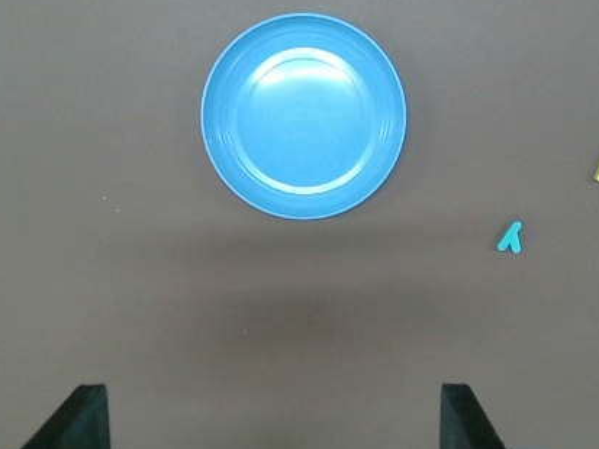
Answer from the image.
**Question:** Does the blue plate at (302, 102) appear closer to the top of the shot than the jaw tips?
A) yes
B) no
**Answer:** A) yes

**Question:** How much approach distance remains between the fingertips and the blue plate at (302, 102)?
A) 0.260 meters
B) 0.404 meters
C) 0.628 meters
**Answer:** B) 0.404 meters

